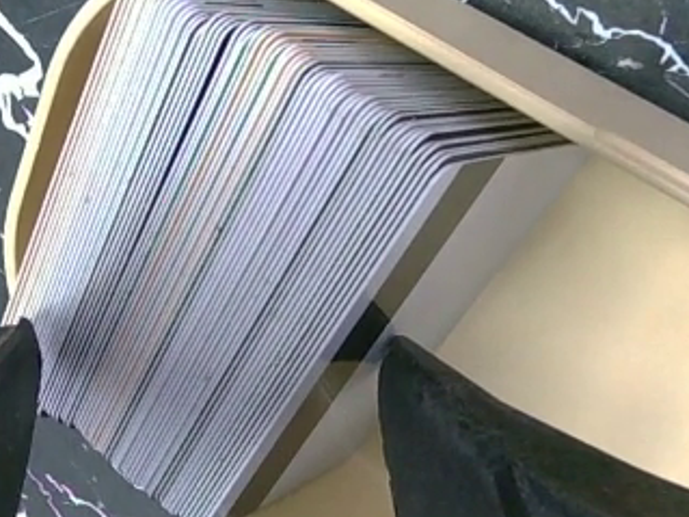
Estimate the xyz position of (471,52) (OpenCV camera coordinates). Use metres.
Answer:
(0.017, -0.028, 0.120)

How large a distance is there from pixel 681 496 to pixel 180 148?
0.253 ft

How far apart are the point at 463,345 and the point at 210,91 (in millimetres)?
87

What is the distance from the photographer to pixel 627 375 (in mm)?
171

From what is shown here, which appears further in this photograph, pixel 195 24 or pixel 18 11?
pixel 18 11

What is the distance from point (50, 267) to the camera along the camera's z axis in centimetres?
14.0

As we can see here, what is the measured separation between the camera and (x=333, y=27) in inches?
5.00

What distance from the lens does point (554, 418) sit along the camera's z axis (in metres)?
0.180

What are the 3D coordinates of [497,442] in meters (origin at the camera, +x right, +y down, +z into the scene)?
(0.017, 0.020, 0.098)

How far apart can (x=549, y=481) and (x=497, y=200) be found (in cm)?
5.8

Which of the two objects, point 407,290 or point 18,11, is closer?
point 407,290

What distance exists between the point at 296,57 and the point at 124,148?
32 millimetres

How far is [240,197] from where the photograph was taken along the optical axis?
0.400 ft

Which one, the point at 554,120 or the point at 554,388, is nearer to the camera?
the point at 554,120

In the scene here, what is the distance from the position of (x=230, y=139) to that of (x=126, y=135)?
1.8 cm

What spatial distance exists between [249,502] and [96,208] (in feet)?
0.199

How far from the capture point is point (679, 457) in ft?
0.568

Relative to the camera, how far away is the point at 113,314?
13.7cm

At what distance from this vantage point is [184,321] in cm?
13.3

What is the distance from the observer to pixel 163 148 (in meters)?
0.124

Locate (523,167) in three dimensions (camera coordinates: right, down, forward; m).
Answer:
(0.027, -0.014, 0.134)
